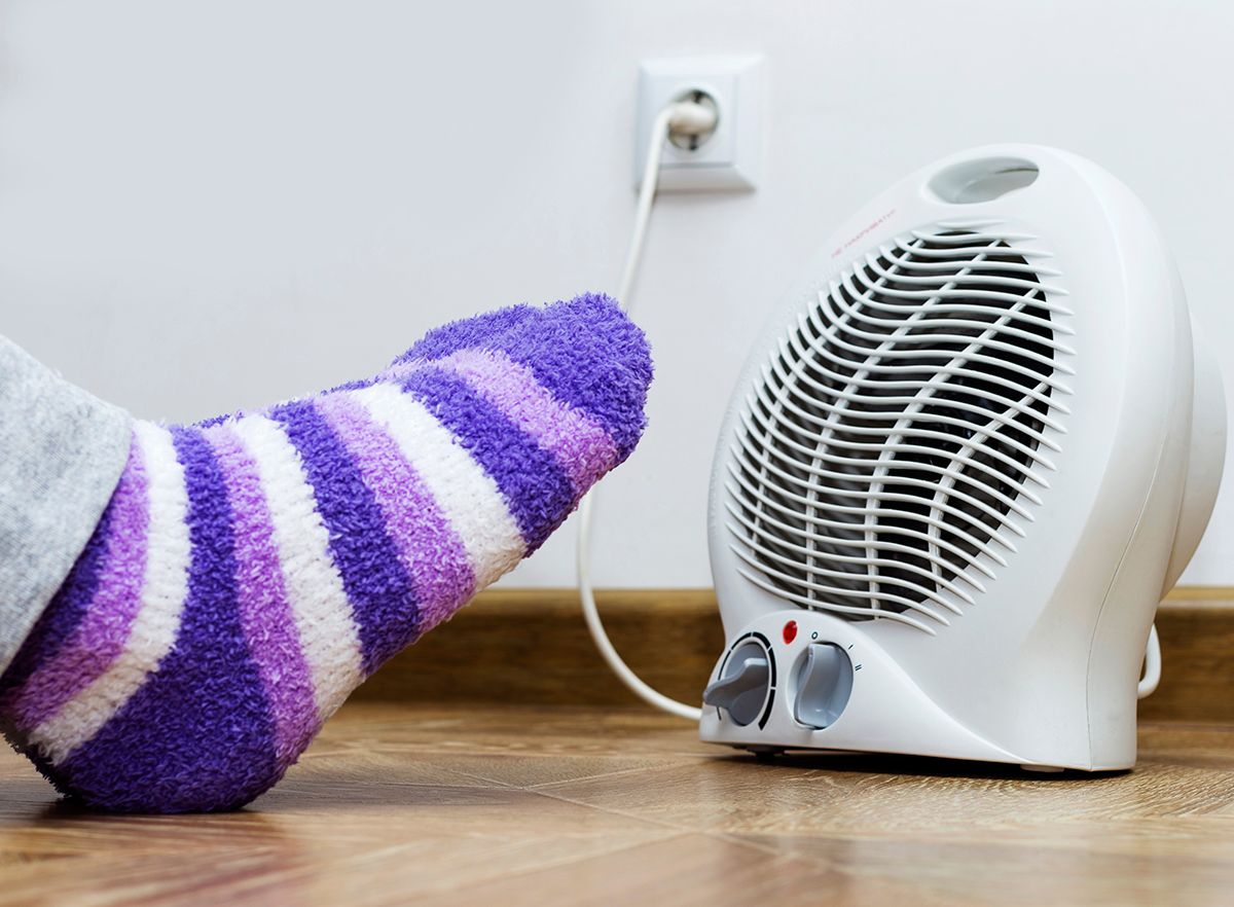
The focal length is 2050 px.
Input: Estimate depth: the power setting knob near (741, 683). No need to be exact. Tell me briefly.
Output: Around 87 centimetres.
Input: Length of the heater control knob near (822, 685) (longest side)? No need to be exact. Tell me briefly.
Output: close to 4 centimetres
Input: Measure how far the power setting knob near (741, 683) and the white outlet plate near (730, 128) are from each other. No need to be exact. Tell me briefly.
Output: Roughly 38 centimetres.
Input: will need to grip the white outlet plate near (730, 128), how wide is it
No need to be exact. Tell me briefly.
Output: Probably around 7 centimetres.
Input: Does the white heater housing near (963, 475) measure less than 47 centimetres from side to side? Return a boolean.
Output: True
